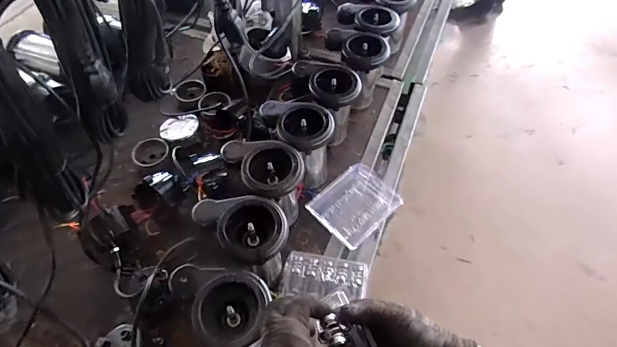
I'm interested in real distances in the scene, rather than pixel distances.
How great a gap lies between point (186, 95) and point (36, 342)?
2.219 feet

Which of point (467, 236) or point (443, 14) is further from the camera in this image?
point (467, 236)

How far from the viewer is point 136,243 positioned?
0.794m

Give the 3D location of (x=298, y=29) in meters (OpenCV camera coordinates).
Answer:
(-0.031, -0.456, 1.160)

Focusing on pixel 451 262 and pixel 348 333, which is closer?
pixel 348 333

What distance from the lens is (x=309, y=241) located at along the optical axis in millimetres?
824

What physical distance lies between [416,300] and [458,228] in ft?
1.252

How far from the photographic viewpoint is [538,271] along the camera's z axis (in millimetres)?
1614

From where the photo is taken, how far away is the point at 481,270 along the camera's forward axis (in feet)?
5.518

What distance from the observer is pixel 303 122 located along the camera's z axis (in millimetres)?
773

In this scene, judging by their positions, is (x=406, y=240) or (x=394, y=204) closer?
(x=394, y=204)

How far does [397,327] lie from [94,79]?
42.3 centimetres

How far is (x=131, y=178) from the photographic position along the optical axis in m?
0.934

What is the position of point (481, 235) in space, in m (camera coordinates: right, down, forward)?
(0.786, 0.280, 1.742)

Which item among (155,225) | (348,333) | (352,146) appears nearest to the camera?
(348,333)

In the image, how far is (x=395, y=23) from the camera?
3.176ft

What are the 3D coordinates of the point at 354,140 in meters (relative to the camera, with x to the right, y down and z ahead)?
(0.122, -0.088, 1.006)

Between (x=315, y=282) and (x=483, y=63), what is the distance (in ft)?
7.368

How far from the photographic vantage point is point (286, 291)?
2.438ft

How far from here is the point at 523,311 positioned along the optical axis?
5.255ft

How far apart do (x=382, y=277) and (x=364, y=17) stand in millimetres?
1153

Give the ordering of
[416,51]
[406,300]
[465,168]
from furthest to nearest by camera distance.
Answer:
[465,168]
[406,300]
[416,51]

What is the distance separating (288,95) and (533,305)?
1.355 metres
